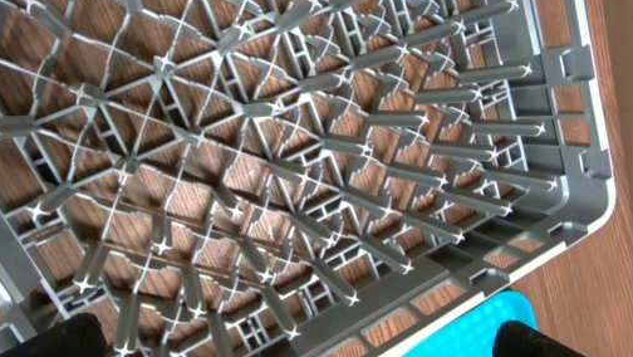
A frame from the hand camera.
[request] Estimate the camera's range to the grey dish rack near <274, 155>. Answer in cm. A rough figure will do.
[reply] Seen from the camera, the grey dish rack near <274, 155> lies at a depth of 36 cm.
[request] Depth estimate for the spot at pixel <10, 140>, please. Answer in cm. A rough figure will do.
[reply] The depth at the spot at pixel <10, 140> is 29 cm.
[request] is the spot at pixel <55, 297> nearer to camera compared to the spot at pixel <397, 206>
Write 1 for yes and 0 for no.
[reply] 1
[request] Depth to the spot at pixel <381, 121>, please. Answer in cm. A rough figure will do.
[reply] The estimated depth of the spot at pixel <381, 121> from the camera is 38 cm.
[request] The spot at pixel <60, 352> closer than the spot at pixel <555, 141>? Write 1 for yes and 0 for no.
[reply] 1
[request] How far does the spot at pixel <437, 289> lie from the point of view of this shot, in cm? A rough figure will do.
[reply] The photo places the spot at pixel <437, 289> at a depth of 37 cm.
